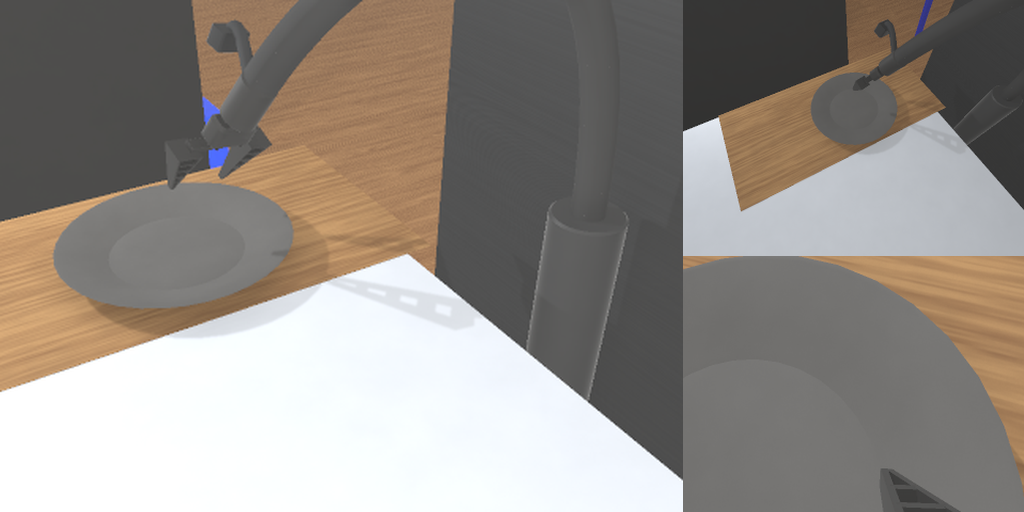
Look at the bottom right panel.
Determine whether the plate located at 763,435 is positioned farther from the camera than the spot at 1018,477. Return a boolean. true
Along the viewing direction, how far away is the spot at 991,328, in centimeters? About 21.5 centimeters from the camera.
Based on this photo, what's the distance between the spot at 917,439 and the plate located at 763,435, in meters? I'd say 0.077 meters.
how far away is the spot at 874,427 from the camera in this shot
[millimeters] I'd estimate 206 millimeters.
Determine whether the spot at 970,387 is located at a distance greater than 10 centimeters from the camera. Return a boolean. true
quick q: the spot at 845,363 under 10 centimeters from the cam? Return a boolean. false
